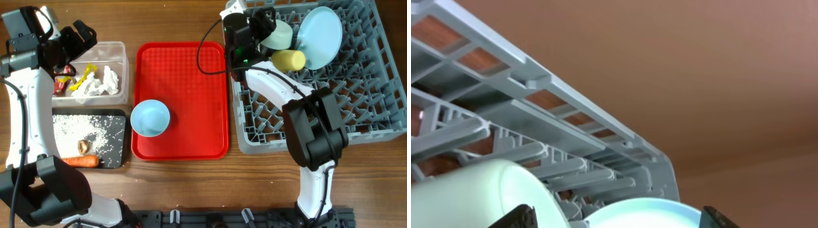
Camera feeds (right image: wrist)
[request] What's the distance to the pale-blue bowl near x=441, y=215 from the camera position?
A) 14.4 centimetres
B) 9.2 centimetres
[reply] A)
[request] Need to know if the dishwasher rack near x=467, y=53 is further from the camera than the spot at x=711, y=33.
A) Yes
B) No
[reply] B)
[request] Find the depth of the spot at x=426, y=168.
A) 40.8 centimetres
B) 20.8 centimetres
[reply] B)
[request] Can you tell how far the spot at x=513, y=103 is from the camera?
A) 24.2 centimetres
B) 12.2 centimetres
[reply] A)
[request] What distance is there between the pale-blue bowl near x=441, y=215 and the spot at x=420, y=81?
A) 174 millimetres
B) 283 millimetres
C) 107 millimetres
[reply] C)
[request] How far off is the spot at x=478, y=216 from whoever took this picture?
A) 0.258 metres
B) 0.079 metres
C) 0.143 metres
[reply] C)
